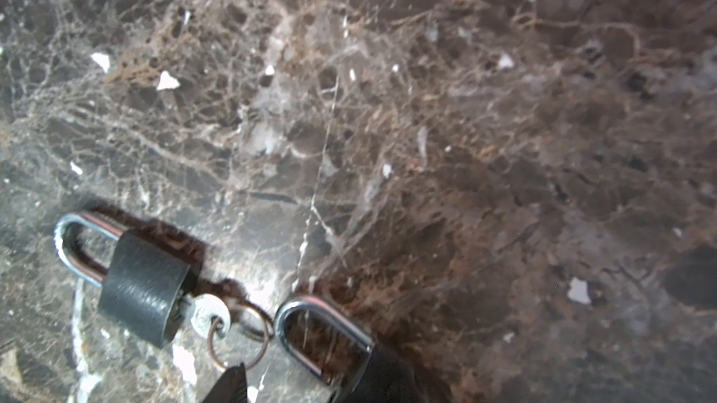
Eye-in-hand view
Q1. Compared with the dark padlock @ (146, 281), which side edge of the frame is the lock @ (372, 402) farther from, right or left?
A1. left

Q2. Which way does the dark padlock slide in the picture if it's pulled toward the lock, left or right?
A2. right

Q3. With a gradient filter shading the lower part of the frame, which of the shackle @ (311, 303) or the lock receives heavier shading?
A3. the lock

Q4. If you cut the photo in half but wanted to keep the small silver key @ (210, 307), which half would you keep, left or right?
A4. left

